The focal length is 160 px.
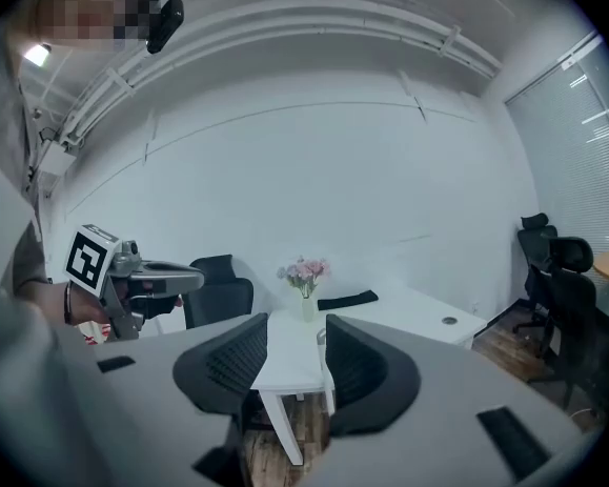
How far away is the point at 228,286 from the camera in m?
0.838

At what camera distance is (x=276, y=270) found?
944 millimetres

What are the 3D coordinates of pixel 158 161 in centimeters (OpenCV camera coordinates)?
(-117.4, -66.5, 90.6)

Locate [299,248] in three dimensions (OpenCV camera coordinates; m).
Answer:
(-0.031, 0.031, 0.942)

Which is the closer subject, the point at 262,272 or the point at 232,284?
the point at 232,284

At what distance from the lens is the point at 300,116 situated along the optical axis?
91.8cm

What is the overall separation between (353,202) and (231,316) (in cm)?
97.5

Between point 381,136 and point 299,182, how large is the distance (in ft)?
2.246

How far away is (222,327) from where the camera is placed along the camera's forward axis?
79mm

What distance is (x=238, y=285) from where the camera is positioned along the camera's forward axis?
832 millimetres

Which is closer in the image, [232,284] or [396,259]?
[232,284]

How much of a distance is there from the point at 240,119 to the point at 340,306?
1.405 metres

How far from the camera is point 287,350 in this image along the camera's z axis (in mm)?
534

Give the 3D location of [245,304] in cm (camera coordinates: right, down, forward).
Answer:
(-31.8, 33.3, 80.0)

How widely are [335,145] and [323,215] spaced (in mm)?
472

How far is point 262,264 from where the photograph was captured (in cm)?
94.1

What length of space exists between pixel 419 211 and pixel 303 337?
40.97 inches

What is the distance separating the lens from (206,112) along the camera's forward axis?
0.900m

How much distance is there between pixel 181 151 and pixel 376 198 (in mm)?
1436

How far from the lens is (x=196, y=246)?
0.932 m

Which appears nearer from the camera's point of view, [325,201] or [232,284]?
[232,284]
